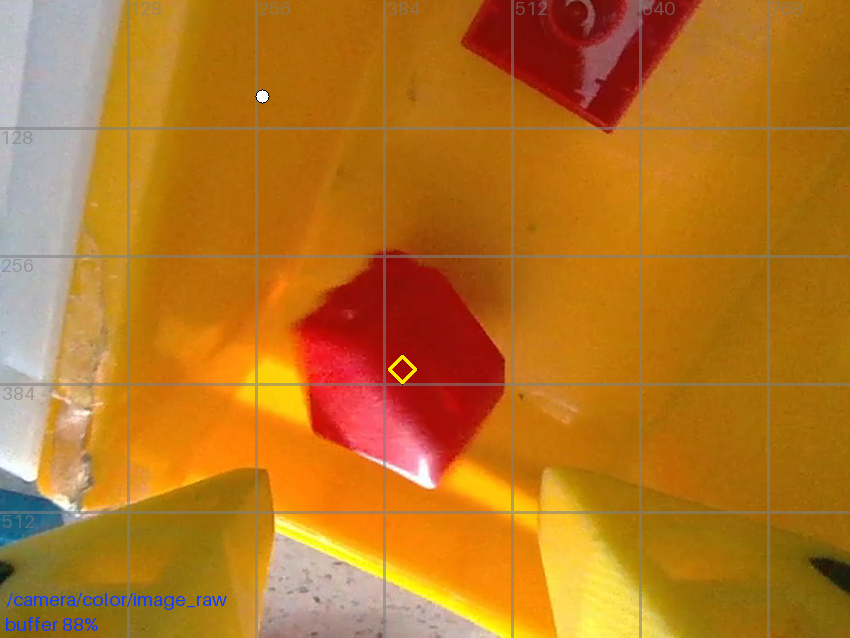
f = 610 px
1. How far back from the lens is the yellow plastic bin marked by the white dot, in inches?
3.6
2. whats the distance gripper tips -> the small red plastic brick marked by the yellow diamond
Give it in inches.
1.1
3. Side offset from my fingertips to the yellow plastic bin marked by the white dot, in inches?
0.8 to the left
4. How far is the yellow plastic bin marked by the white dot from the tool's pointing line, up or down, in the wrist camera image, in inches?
2.2 up
